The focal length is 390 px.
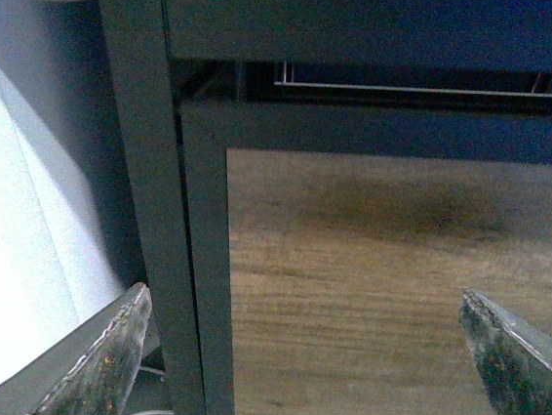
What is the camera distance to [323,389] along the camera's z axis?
0.38m

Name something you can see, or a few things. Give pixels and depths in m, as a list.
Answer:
- wood-grain panel [368,302]: 0.318 m

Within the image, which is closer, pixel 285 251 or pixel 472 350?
pixel 472 350

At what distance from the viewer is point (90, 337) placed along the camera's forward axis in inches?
2.97

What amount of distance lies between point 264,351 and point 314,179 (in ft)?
0.59

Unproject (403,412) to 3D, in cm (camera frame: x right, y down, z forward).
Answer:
(12.9, 20.7, 38.8)

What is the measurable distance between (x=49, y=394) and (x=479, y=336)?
0.09m

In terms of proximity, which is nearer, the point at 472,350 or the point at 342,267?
the point at 472,350

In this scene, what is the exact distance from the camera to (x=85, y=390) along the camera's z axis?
71 millimetres

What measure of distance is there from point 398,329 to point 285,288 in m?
0.11

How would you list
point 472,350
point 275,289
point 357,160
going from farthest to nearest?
point 275,289 → point 357,160 → point 472,350

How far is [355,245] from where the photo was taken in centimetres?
28.9

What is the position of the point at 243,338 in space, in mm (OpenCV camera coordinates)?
(-29, 117, 345)

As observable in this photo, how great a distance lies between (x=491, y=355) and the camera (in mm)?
88

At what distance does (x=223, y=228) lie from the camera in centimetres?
27.4

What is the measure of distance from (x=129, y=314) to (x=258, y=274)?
0.22 m

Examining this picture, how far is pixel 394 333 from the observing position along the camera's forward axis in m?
0.33

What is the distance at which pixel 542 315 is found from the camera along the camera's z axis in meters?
0.31
